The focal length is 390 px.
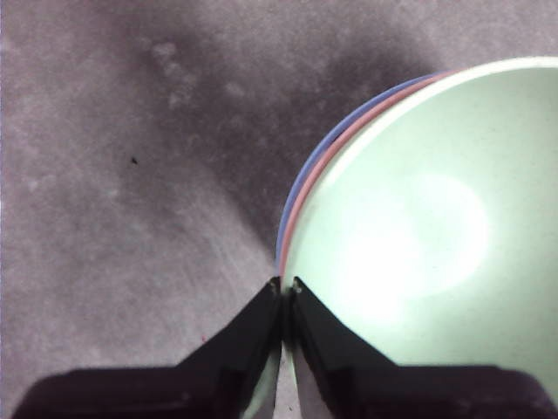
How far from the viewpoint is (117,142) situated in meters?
0.236

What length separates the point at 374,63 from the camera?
255 millimetres

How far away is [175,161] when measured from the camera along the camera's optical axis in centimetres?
23.9

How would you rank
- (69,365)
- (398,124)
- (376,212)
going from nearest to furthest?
(398,124) → (376,212) → (69,365)

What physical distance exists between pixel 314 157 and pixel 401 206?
0.147 ft

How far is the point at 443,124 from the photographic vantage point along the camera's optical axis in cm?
14.4

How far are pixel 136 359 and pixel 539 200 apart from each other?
0.710ft

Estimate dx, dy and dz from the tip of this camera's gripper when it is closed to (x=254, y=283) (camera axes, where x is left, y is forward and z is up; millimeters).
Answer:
(19, 106, -17)

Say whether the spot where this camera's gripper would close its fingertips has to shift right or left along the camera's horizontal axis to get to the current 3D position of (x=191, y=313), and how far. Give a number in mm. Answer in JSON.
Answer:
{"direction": "left", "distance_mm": 55}

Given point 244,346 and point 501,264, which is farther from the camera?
point 501,264

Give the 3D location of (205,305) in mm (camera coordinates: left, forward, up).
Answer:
(48, 234, -56)

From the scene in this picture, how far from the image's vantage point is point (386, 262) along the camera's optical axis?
169mm

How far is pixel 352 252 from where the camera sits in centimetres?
16.0

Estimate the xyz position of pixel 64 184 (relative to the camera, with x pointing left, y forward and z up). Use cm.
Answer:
(12.8, 23.1, 1.5)

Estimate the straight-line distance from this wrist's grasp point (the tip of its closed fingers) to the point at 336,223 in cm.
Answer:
3.5

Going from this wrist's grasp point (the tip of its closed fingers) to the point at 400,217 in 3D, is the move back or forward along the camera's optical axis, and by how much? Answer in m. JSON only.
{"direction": "forward", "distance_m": 0.033}

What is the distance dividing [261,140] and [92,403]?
205mm

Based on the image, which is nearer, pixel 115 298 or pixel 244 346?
pixel 244 346

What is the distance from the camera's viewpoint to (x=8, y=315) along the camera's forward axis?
8.82 inches

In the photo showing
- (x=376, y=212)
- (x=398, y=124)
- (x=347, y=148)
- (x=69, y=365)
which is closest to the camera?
(x=347, y=148)

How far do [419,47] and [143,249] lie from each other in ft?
0.706

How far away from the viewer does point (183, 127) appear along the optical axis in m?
0.240

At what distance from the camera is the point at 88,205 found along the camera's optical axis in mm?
232

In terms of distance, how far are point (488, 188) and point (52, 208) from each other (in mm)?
227

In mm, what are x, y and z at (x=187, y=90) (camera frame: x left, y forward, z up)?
(60, 242, 73)

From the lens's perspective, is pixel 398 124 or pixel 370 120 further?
pixel 398 124

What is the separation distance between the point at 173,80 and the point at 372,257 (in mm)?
162
